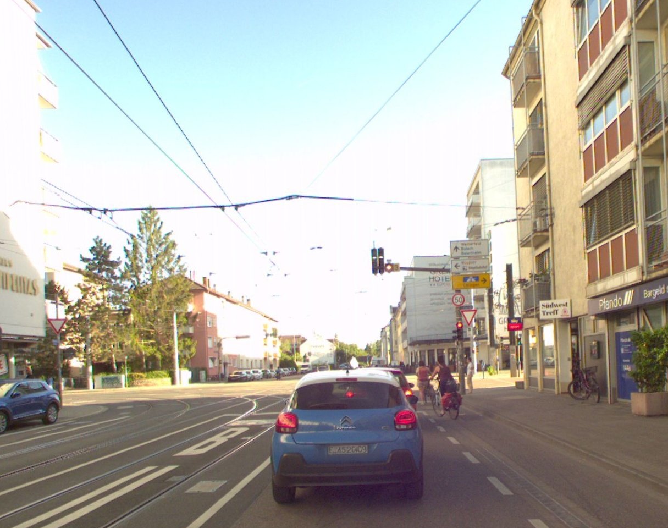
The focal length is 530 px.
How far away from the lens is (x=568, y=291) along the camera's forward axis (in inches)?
669

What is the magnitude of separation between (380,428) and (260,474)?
2.65 meters

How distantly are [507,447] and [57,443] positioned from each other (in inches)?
390

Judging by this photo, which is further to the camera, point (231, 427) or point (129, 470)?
point (231, 427)

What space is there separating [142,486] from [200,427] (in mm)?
7144

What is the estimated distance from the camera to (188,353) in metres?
70.0

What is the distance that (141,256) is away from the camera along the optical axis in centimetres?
6125

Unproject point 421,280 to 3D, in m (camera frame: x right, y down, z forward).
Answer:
(12.49, 2.43, 73.90)

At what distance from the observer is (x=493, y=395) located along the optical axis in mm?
19173

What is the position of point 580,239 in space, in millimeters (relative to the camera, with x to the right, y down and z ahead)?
(7705, -747, 16181)

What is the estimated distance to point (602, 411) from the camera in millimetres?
11730

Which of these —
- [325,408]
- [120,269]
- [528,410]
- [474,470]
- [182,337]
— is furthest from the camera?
[182,337]

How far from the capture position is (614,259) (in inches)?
494

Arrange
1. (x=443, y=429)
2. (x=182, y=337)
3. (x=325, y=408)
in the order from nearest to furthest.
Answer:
(x=325, y=408)
(x=443, y=429)
(x=182, y=337)

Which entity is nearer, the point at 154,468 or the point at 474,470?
the point at 474,470

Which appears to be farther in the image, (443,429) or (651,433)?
(443,429)

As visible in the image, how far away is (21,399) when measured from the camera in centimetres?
1701

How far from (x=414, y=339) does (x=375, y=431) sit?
6874cm

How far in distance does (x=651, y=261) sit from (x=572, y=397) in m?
6.48

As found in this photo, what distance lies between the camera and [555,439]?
8692 millimetres

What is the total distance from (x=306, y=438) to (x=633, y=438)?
18.8 feet

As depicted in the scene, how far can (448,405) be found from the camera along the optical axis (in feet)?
45.5

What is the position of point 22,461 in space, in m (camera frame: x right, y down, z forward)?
(-5.51, 3.52, 9.79)
